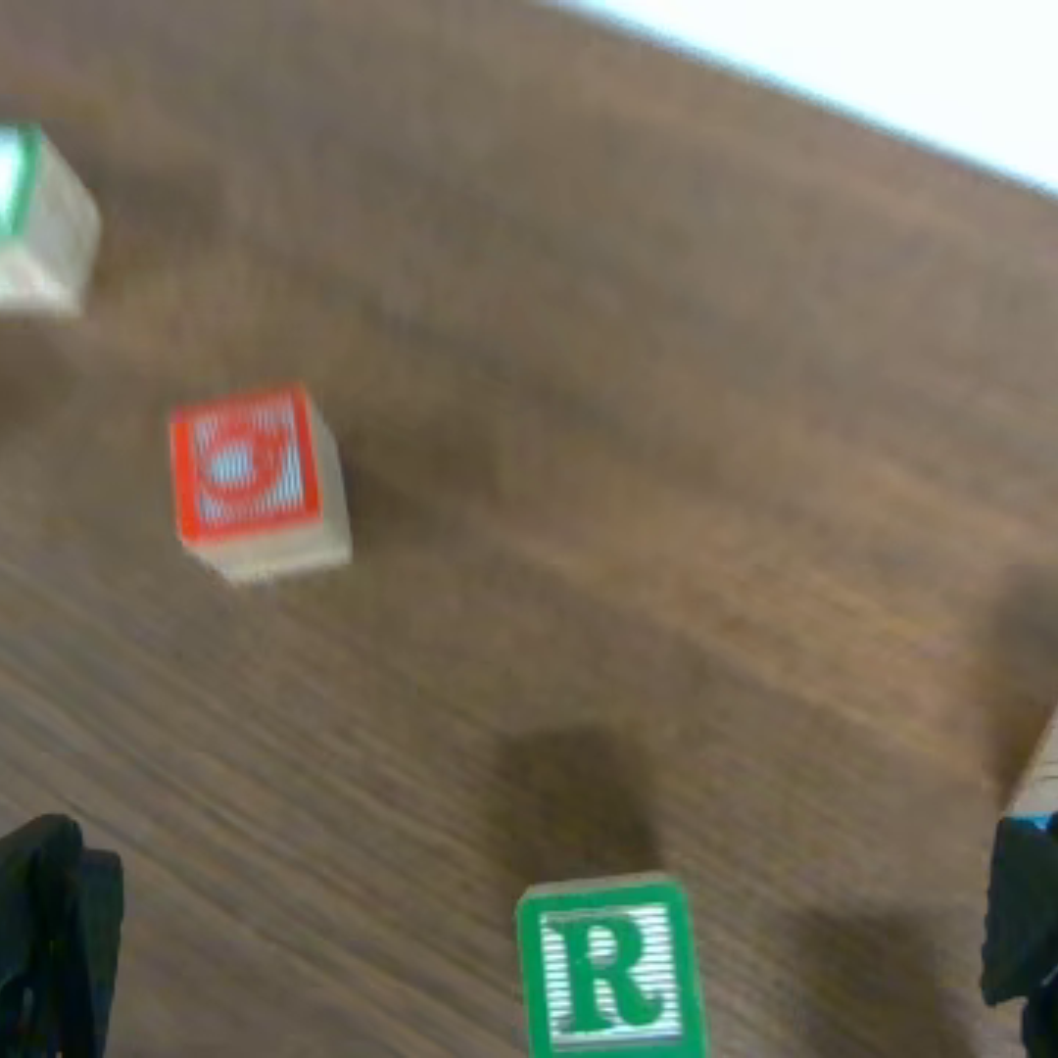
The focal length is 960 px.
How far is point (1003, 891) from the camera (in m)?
0.091
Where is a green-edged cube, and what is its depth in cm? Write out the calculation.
Pixel: (606, 936)
Edge pixels: (526, 981), (695, 962)
Size in the image = √((695 - 526)² + (981 - 962)²) = 170 px
Real size ≈ 3.0 cm
Depth = focal length · real size / size in the image = 960 · 3.0 / 170 = 16.9 cm
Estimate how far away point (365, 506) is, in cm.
22.8
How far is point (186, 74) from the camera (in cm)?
27.1
